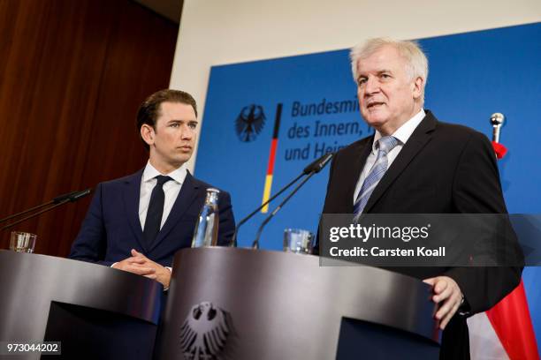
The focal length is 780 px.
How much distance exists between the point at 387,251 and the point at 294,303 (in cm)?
63

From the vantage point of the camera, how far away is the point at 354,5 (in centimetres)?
540

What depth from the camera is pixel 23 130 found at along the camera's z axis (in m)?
6.68

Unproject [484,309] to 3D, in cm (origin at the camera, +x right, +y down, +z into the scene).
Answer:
(59, 36, 214)

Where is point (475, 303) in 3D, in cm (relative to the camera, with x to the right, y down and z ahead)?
(56, 34, 214)

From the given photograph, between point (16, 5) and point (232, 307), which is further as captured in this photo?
point (16, 5)

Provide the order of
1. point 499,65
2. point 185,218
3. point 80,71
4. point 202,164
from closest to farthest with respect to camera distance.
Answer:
point 185,218 → point 499,65 → point 202,164 → point 80,71

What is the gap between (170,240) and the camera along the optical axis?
11.4ft

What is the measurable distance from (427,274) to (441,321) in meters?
0.30

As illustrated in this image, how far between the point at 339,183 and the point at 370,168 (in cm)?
13

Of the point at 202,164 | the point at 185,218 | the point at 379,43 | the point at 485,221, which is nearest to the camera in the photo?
the point at 485,221

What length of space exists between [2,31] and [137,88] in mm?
1510

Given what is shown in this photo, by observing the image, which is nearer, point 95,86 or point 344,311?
point 344,311

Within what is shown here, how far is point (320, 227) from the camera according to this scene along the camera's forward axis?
2682mm

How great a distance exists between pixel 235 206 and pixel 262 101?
2.58 feet

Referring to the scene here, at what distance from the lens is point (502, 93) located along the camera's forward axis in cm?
450

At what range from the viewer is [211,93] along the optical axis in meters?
5.94

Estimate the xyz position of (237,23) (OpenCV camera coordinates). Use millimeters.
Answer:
(-258, -1222, 6062)

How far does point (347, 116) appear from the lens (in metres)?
5.09

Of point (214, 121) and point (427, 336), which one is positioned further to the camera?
point (214, 121)

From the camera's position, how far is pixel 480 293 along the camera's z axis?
7.11 feet

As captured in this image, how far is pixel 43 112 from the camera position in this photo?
684 cm

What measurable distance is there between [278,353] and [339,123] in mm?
3424
